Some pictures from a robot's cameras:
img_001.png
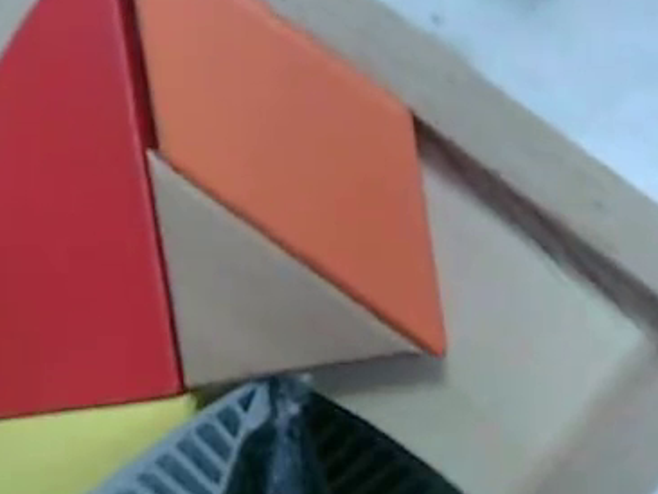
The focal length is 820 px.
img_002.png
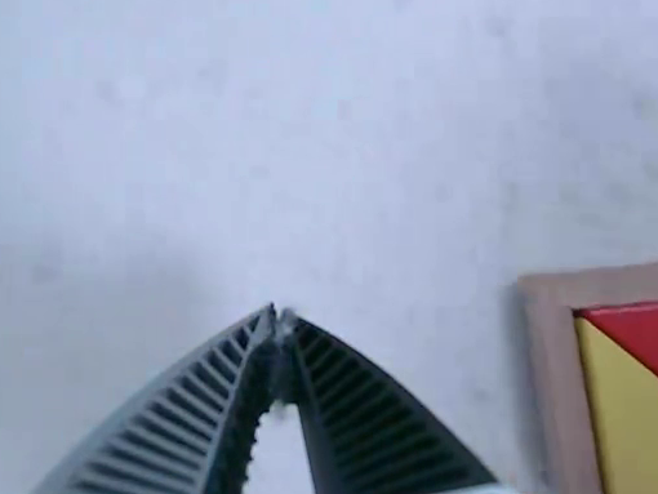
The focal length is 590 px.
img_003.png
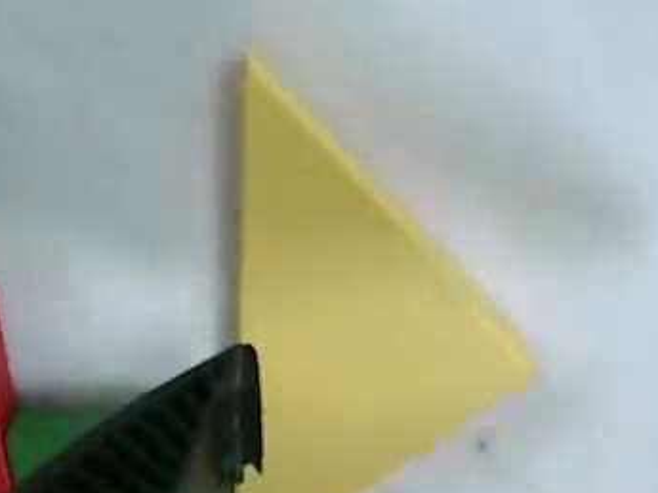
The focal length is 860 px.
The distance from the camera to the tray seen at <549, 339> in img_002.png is 5.7 inches.
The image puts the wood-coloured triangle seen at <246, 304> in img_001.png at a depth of 4.2 inches.
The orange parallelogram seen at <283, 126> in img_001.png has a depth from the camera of 4.1 inches.
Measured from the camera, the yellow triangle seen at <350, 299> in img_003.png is 5.8 inches away.
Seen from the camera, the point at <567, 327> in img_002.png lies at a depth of 5.7 inches.
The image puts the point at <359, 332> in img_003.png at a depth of 5.9 inches.
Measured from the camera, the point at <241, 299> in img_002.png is 5.8 inches away.
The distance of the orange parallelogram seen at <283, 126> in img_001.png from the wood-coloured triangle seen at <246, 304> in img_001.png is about 0.9 inches.
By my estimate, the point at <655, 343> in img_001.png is 4.4 inches from the camera.
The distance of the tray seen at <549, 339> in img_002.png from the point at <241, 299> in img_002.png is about 2.9 inches.
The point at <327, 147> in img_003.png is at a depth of 5.4 inches.
